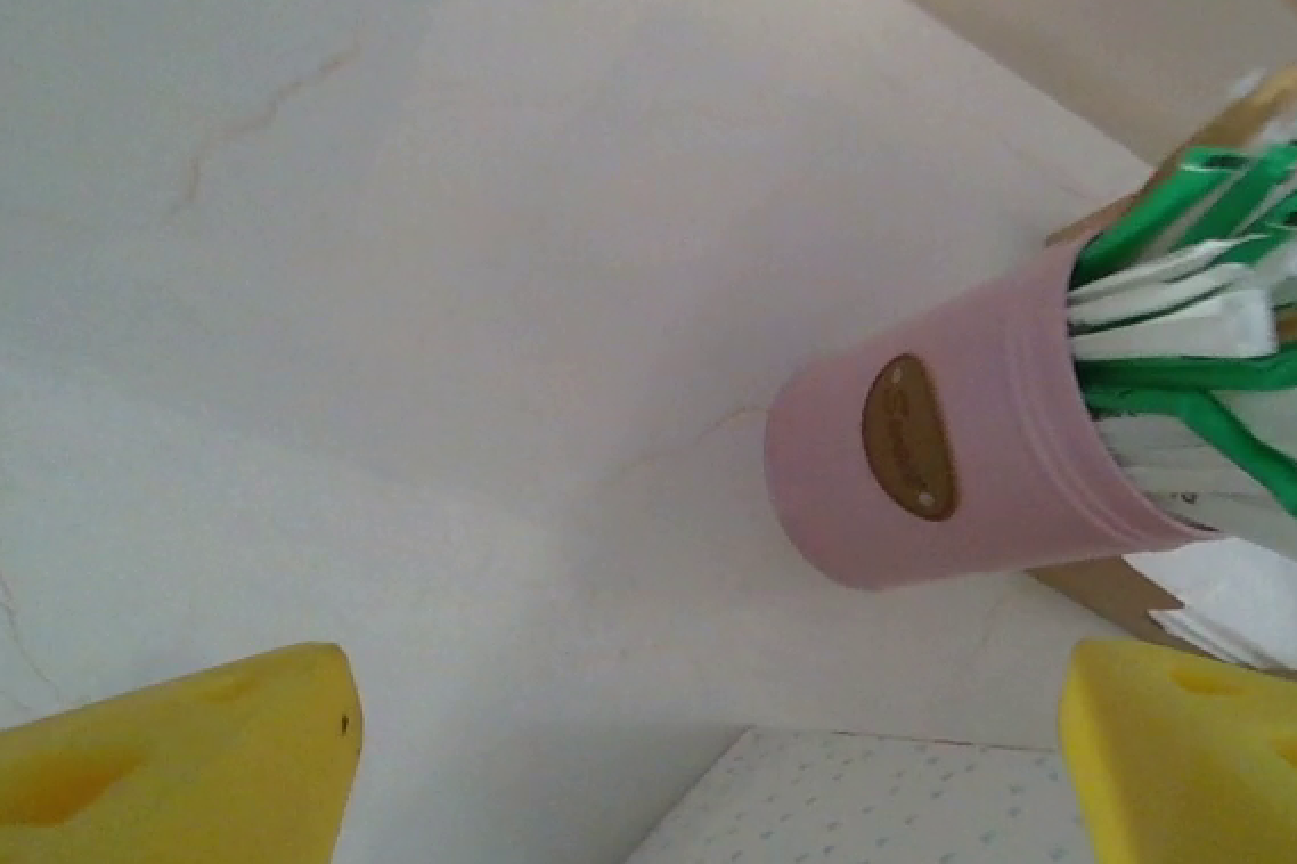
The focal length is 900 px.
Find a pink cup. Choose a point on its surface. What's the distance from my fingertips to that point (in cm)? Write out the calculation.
Where the fingertips would meet: at (709, 685), depth ≈ 9.4 cm
Pink cup: at (933, 454), depth ≈ 29.6 cm
Forward = object depth − fingertip depth = 29.6 − 9.4 = 20.2 cm
Right of the fingertips ≈ 7.8 cm
Down from the fingertips ≈ -0.1 cm
Distance = √(forward² + right² + down²) = √(20.2² + 7.8² + (-0.1)²) = 21.7 cm
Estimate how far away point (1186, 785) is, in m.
0.072
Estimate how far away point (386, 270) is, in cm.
32.3
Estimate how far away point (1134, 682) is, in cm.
7.9
